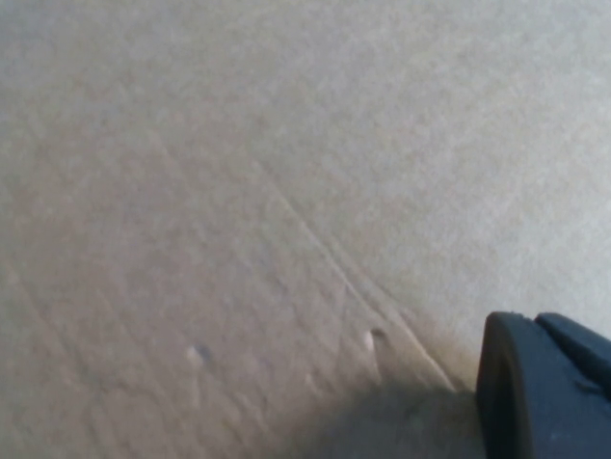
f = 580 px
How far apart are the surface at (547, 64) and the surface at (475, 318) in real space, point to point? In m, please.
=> roughly 0.074 m
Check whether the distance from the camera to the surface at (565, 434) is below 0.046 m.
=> no
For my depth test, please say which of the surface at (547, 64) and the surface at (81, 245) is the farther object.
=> Probably the surface at (547, 64).
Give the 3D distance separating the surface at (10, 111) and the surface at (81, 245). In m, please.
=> Close to 0.031 m.
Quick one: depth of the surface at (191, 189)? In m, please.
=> About 0.111 m from the camera.
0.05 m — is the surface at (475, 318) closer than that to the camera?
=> no
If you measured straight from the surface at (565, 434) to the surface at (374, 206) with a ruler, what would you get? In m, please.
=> roughly 0.055 m
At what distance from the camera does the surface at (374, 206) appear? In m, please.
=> About 0.117 m from the camera.
